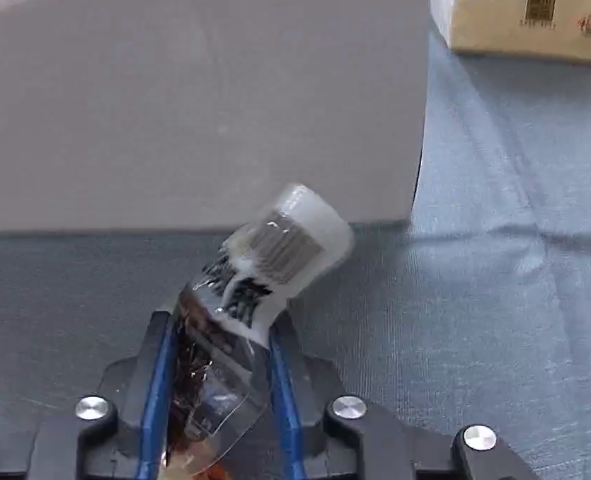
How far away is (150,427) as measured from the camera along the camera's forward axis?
0.243 ft

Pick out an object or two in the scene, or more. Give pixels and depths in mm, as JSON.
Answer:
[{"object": "tissue pack", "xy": [529, 4], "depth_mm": 234}]

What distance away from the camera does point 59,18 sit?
4.24 inches

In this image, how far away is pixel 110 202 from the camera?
17.7cm

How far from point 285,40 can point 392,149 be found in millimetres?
57

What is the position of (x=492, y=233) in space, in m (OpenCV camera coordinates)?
(0.087, -0.002, 0.177)

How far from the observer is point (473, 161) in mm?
205

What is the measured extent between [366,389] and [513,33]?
0.840 ft

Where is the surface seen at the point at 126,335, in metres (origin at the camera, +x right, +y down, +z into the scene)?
(-0.065, 0.039, 0.159)

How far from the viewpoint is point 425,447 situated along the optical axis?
0.253ft

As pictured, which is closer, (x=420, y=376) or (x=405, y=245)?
(x=420, y=376)

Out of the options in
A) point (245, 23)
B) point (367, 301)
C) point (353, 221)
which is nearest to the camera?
point (245, 23)

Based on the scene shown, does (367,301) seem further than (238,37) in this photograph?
Yes

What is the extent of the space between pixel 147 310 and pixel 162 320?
0.06 metres

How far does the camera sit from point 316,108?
0.14 metres

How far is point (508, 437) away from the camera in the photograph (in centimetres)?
12.5

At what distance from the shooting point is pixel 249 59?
12.5 cm

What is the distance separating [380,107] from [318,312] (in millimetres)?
77
